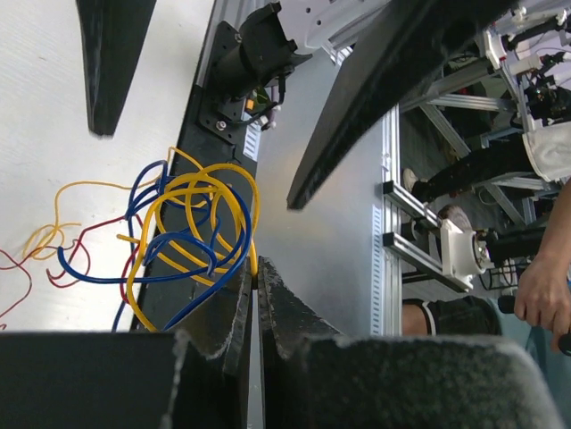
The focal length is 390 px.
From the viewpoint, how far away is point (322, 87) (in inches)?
30.79

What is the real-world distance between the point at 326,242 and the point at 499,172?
257.5 cm

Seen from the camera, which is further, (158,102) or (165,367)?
(158,102)

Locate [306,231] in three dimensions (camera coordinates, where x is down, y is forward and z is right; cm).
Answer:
(2.9, 64.8, 3.3)

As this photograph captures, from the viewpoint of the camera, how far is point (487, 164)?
2818 mm

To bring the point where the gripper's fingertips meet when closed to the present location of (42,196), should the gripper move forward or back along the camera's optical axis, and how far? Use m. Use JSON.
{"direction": "forward", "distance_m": 0.201}

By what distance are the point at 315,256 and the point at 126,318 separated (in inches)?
13.45

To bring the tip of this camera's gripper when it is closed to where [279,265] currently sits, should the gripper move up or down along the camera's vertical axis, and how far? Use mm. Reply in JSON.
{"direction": "down", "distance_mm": 57}

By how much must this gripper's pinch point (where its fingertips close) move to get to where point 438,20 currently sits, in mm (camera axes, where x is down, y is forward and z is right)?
(-69, -48, 49)

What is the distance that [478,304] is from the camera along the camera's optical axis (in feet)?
3.197

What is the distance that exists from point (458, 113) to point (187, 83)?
3.351 meters

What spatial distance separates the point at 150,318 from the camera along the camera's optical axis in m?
0.407

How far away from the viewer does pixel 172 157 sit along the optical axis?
473 millimetres

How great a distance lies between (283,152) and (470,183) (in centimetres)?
263.8

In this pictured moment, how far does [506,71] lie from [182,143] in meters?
2.977

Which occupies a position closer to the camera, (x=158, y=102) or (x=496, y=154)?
(x=158, y=102)

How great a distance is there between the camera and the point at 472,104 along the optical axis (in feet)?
10.281

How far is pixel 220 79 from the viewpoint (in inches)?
21.34

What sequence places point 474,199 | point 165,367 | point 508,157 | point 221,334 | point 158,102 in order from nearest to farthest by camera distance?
1. point 165,367
2. point 221,334
3. point 158,102
4. point 508,157
5. point 474,199

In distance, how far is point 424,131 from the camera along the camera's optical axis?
341.1cm

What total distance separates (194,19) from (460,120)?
3365 millimetres

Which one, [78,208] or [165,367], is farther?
[78,208]

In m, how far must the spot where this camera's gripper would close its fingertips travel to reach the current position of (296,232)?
0.480

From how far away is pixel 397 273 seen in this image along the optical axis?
862 mm

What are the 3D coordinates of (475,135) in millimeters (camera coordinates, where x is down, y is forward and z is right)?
(-707, 3564, 1693)

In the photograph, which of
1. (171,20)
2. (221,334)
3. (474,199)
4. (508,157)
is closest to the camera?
(221,334)

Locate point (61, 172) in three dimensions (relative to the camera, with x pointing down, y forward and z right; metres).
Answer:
(-0.042, 0.367, -0.221)
